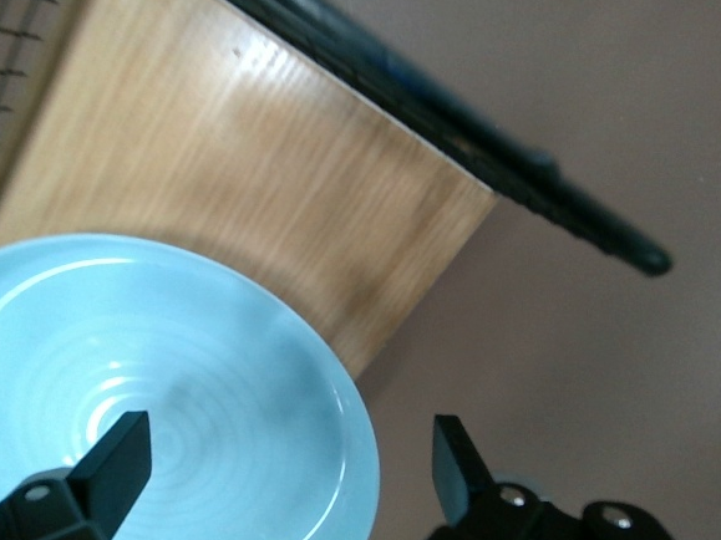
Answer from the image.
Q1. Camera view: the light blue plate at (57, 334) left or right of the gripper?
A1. Left

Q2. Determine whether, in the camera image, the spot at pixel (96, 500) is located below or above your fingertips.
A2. Below

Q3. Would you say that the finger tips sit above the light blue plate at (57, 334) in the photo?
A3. No

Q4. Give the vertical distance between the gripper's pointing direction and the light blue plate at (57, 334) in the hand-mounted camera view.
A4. Up by 1.1 inches

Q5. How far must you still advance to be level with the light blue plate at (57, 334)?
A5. 0.6 inches

